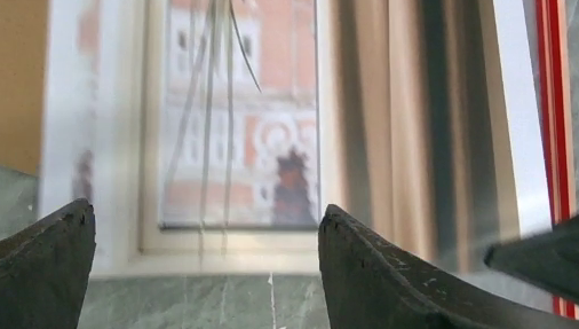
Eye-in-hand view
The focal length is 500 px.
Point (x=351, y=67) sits 291 mm from the camera.
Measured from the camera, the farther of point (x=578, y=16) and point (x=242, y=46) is point (x=578, y=16).
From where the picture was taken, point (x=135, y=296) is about 291 mm away.
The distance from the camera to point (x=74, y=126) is 258 mm.
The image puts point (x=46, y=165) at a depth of 253 mm.
